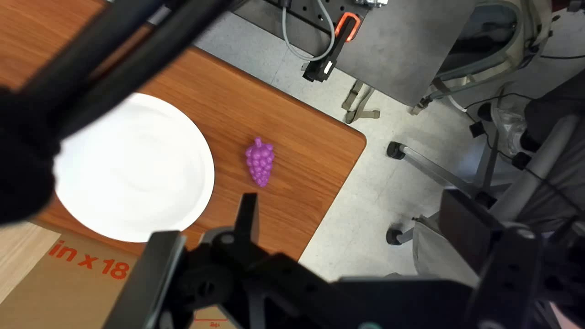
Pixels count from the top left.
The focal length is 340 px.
Question: Would shoving the bowl at x=146, y=169 leftward bring it closer to the middle of the picture?
Answer: No

Question: Where would you grab the bowl at x=146, y=169, its right or left side, to pull it in toward the middle of the image?
Answer: Right

